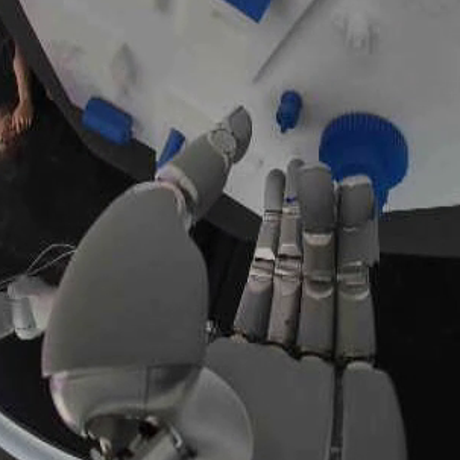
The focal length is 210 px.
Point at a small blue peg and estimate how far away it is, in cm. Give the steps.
Position in the image: (290, 108)
Edge pixels: (283, 132), (294, 90)
Size in pixels = sqrt((294 - 283)^2 + (132 - 90)^2) = 43 px
Real size: about 2.3 cm
Depth = focal length * real size / size in pixels = 210 * 2.3 / 43 = 11.2 cm
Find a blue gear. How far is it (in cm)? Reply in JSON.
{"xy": [359, 151], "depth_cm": 10.7}
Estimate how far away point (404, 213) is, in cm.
15.8
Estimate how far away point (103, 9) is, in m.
0.100
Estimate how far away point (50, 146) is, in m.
1.000
